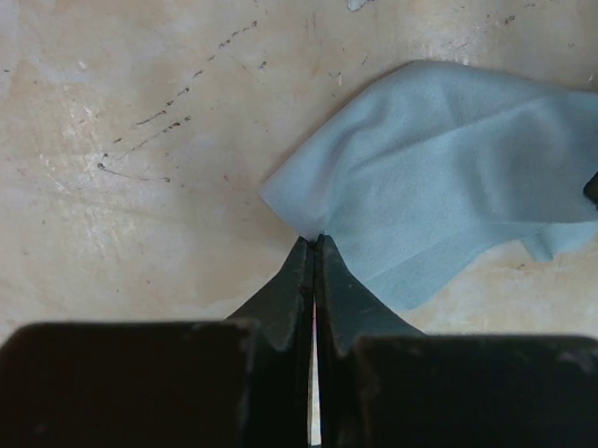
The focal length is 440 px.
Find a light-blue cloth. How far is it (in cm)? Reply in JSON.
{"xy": [450, 161], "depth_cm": 14.3}
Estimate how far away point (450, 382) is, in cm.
3.1
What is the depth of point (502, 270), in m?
0.16
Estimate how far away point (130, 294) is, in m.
0.15
